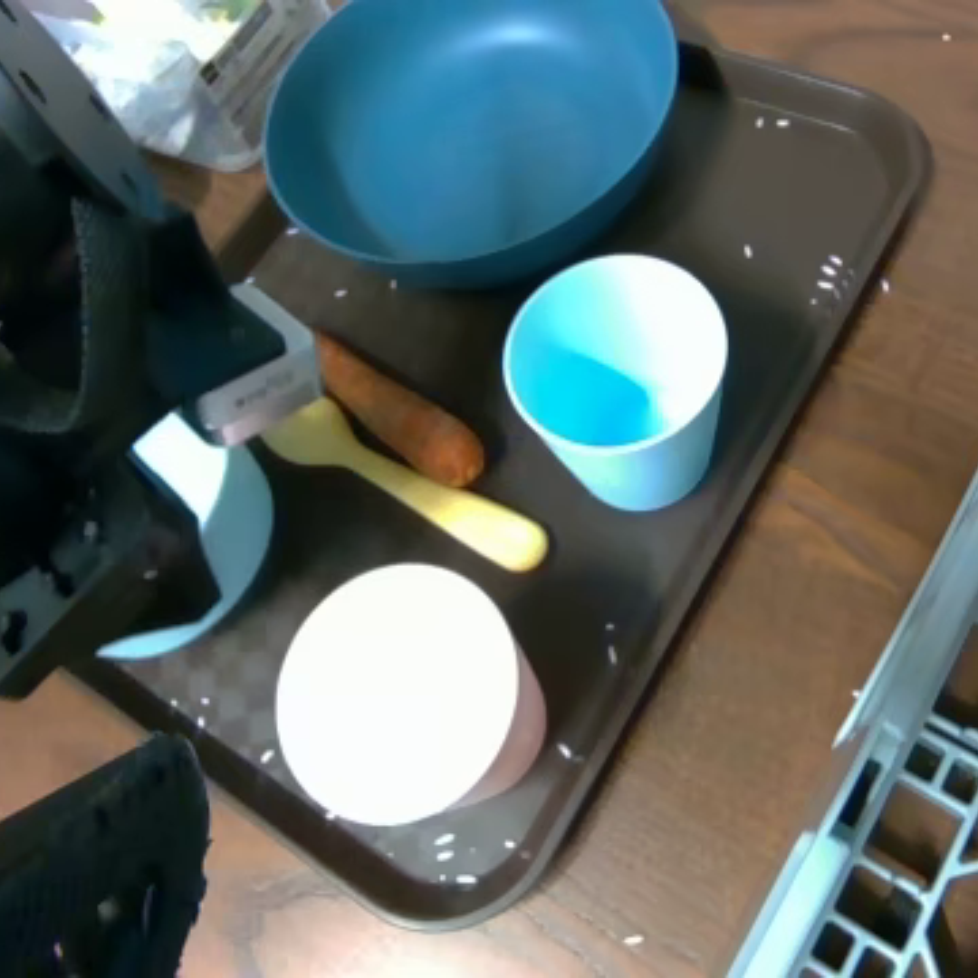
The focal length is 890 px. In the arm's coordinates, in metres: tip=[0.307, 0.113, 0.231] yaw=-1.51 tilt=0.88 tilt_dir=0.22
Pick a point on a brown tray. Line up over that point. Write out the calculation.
Brown tray: at (791, 188)
Going straight down, the gripper lands at: (727, 871)
Offset right in the image ≈ 0.045 m
Offset up in the image ≈ 0.294 m
Image right, in the arm's axes = (cos(yaw), sin(yaw)) = (cos(-1.51), sin(-1.51)) = (0.061, -0.998)
Image up, in the arm's axes = (-sin(yaw), cos(yaw)) = (0.998, 0.061)
Move = offset right × image right + offset up × image up = 0.045 × (0.061, -0.998) + 0.294 × (0.998, 0.061) = (0.296, -0.027) m
Target = tip + move = (0.307, 0.113) + (0.296, -0.027) = (0.603, 0.086) m
Distance to move = √(0.296² + (-0.027)²) = 0.297 m
Lined up before the move (within 0.02 m)? 0.297 ≥ 0.02, so no
